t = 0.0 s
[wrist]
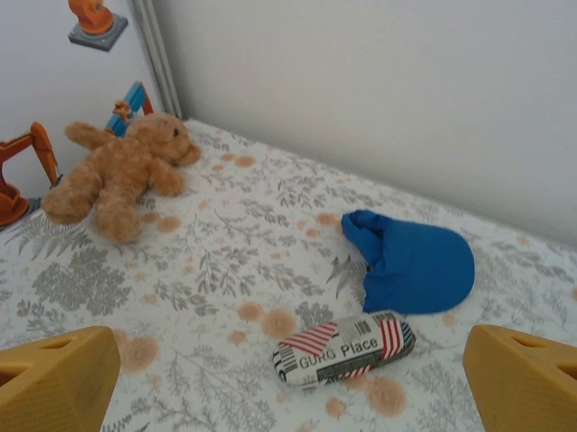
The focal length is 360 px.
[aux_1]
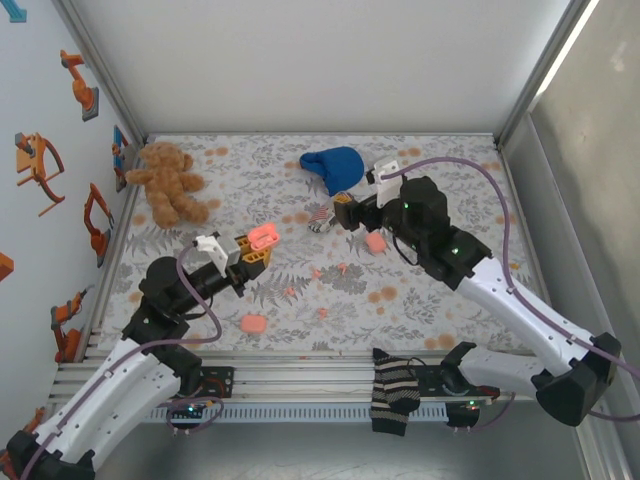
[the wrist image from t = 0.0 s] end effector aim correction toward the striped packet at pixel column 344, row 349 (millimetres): 60 right, then 229 down
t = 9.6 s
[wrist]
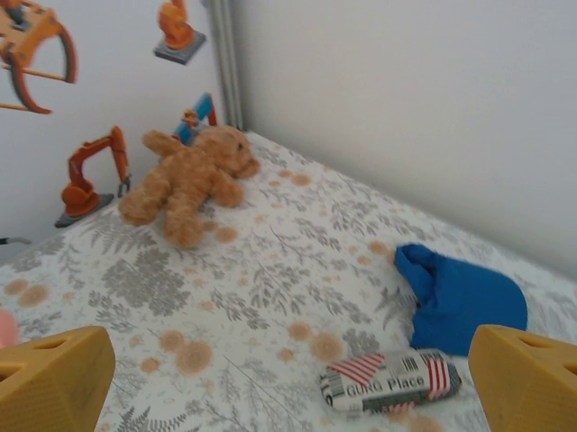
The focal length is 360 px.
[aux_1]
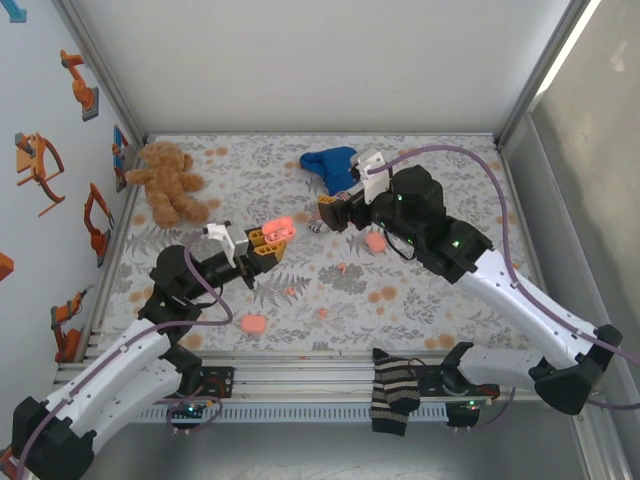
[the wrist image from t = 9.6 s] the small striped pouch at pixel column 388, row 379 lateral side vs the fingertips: right
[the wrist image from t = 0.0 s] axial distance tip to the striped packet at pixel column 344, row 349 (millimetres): 212
